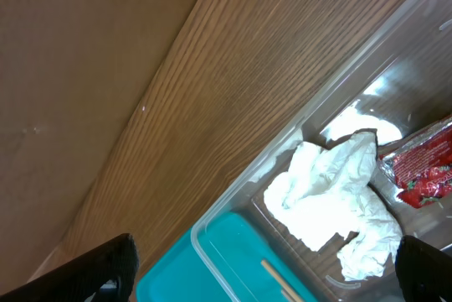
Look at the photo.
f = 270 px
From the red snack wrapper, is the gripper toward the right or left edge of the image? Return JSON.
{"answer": "left"}
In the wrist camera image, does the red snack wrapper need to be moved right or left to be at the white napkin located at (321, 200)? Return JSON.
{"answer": "left"}
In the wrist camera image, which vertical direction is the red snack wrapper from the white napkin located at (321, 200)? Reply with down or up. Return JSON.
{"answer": "up"}
